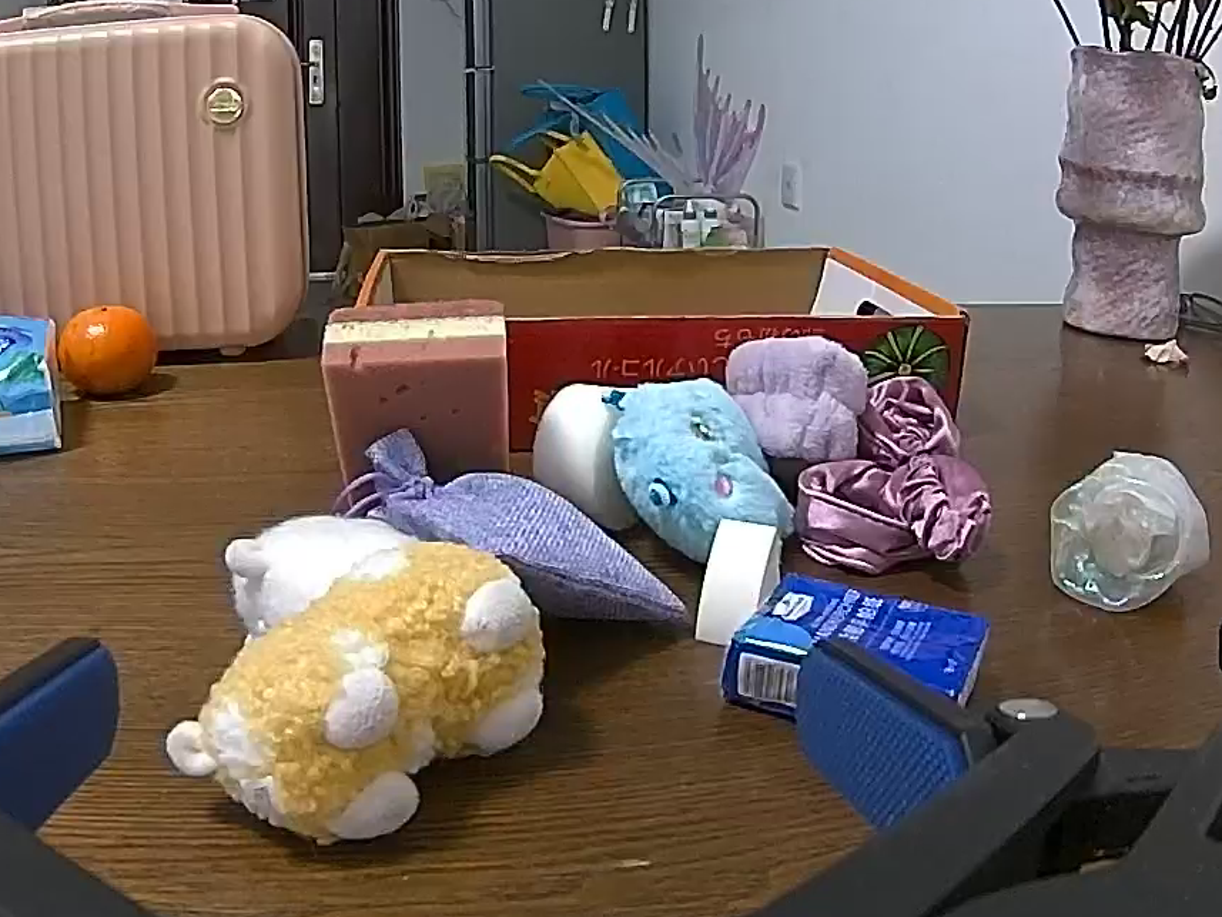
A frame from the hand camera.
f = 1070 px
Input: If the pink sponge block at (398, 367) were picked up and set down right beside the yellow-and-white plush at (414, 663), would it have moved mostly toward the camera or away from the camera?
Output: Toward the camera.
Input: If a spotlight crossed the photo starting at the left edge, would it light the yellow-and-white plush at (414, 663) after or before lighting the centre?
Output: Before.
Input: Would 'it's to the left of the yellow-and-white plush at (414, 663)' be a correct hint for locating the blue plush at (692, 464) in this photo?
Output: No.
Input: Drawing a vertical divider line midway between the blue plush at (692, 464) and the pink sponge block at (398, 367), which side of it is the blue plush at (692, 464) on, right or left?
Output: Right.
Input: Would the blue plush at (692, 464) need a longer hook than the yellow-and-white plush at (414, 663) to pull it in to the camera?
Output: Yes.
